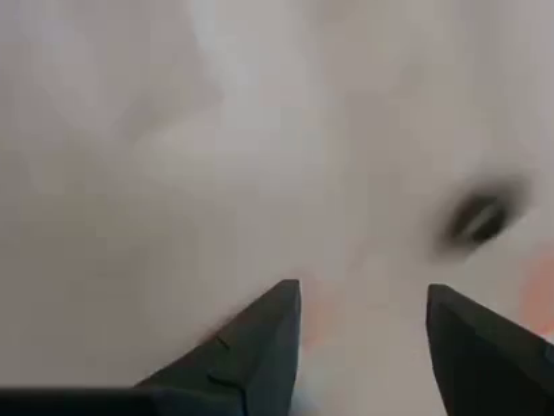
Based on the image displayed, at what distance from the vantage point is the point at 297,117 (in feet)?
0.713

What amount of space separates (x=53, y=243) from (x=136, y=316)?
0.047 meters

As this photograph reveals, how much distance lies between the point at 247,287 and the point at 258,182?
5.2 centimetres

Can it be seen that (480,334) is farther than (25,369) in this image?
No

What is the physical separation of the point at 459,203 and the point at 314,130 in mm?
101

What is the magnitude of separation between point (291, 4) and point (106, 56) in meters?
0.087

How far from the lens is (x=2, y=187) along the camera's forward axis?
0.186 metres

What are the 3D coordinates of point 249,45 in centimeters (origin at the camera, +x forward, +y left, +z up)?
(20.8, 1.2, 7.5)

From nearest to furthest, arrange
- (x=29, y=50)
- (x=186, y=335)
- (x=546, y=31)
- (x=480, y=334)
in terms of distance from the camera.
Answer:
(x=480, y=334)
(x=29, y=50)
(x=186, y=335)
(x=546, y=31)

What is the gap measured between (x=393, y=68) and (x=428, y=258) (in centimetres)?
10.9

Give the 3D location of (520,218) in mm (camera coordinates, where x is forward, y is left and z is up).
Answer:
(266, -157, -7)

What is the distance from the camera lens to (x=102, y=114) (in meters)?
0.194

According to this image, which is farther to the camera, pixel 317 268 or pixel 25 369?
pixel 317 268

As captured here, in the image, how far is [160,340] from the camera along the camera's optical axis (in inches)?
8.22

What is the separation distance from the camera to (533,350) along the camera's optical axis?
0.066m

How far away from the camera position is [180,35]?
19.9 cm

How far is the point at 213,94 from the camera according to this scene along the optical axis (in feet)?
0.673

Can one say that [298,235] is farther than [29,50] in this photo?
Yes

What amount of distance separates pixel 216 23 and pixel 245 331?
0.165 meters

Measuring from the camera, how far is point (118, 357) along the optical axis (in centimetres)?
20.4

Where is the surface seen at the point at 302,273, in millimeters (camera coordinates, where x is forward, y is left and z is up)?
(226, -14, -34)

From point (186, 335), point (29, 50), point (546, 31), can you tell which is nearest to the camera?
point (29, 50)

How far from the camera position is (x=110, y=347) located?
0.203 metres
